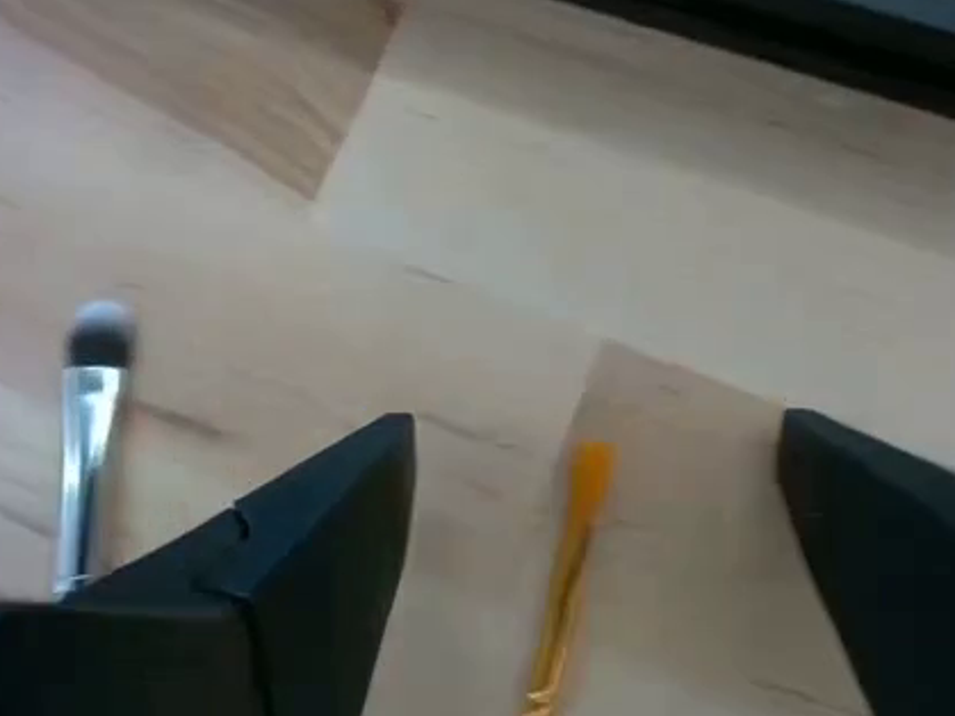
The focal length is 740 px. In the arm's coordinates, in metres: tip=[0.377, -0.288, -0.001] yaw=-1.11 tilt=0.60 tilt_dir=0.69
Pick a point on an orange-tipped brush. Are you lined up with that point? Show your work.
Orange-tipped brush: pixel (564, 580)
Spot straight below the gripper: (617, 448)
Error right in the image: about -0.008 m
Error up in the image: about -0.019 m
Image right, in the arm's axes = (cos(yaw), sin(yaw)) = (cos(-1.11), sin(-1.11)) = (0.445, -0.896)
Image up, in the arm's axes = (-sin(yaw), cos(yaw)) = (0.896, 0.445)
Move = error right * image right + error up * image up = -0.008 * (0.445, -0.896) + (-0.019) * (0.896, 0.445) = (-0.021, -0.001) m
Target = tip + move = (0.377, -0.288) + (-0.021, -0.001) = (0.356, -0.289) m
Length of the move = sqrt((-0.021)^2 + (-0.001)^2) = 0.021 m
Lined up (within 0.02 m)? 0.021 >= 0.02, so no
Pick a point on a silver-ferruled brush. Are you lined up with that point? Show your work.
Silver-ferruled brush: pixel (90, 432)
Spot straight below the gripper: (617, 448)
Error right in the image: about -0.087 m
Error up in the image: about 0.003 m
Image right, in the arm's axes = (cos(yaw), sin(yaw)) = (cos(-1.11), sin(-1.11)) = (0.445, -0.896)
Image up, in the arm's axes = (-sin(yaw), cos(yaw)) = (0.896, 0.445)
Move = error right * image right + error up * image up = -0.087 * (0.445, -0.896) + 0.003 * (0.896, 0.445) = (-0.036, 0.079) m
Target = tip + move = (0.377, -0.288) + (-0.036, 0.079) = (0.341, -0.209) m
Length of the move = sqrt((-0.036)^2 + 0.079^2) = 0.087 m
Lined up (within 0.02 m)? 0.087 >= 0.02, so no
